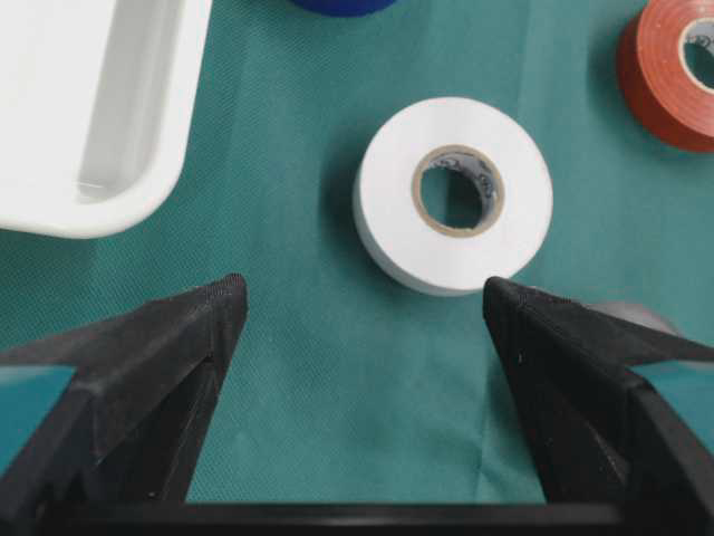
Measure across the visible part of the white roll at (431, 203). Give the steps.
Physical span: about 7.7 cm
Endpoints: (360, 234), (541, 156)
Span in pixels = sqrt((541 - 360)^2 + (234 - 156)^2) = 197 px
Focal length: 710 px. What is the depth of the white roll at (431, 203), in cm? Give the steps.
Distance = focal length * physical span / span in pixels = 710 * 7.7 / 197 = 27.8 cm
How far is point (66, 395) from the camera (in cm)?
9.3
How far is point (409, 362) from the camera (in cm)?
27.0
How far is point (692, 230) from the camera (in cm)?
30.1
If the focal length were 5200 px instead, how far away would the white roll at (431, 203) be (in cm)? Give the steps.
Distance = focal length * physical span / span in pixels = 5200 * 7.7 / 197 = 203.2 cm
